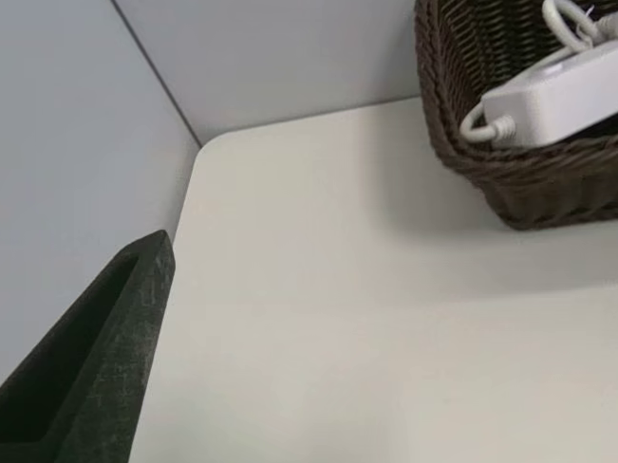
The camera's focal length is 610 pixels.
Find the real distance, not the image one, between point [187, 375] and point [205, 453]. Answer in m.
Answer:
0.06 meters
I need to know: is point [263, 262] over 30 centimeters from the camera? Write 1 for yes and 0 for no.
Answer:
1
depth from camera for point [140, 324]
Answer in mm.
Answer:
105 millimeters
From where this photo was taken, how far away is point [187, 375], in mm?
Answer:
417 millimeters
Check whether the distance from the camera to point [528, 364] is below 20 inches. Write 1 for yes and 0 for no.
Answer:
1
